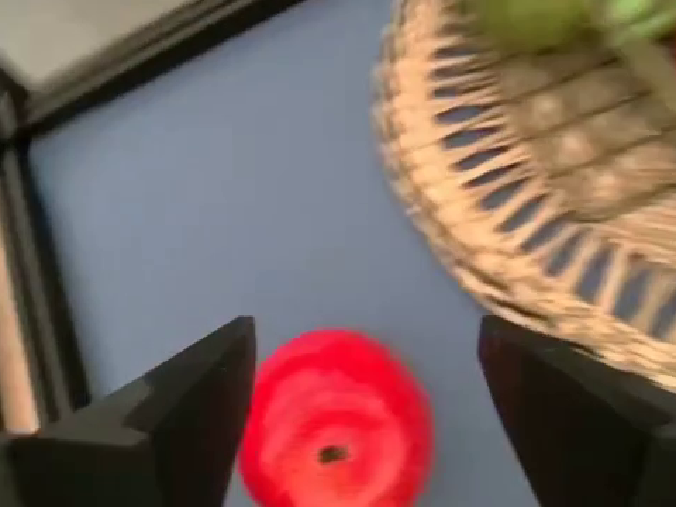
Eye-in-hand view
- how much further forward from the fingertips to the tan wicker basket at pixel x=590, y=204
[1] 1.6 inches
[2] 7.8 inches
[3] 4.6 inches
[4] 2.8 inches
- [3] 4.6 inches
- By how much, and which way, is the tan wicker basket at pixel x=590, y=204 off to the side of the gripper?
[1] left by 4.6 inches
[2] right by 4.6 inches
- [2] right by 4.6 inches
